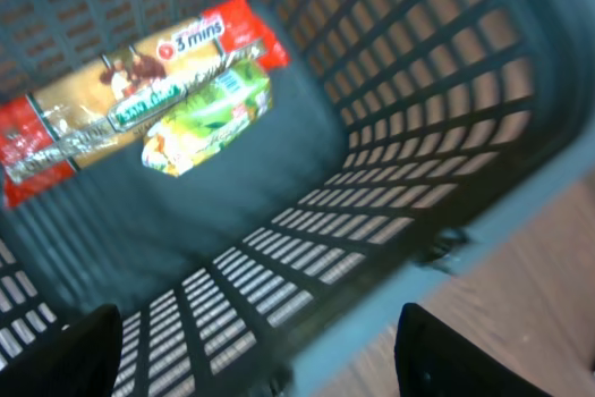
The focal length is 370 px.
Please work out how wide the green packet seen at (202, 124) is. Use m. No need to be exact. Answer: 0.06m
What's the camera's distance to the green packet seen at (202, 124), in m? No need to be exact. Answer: 0.35m
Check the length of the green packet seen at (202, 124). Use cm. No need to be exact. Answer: 14cm
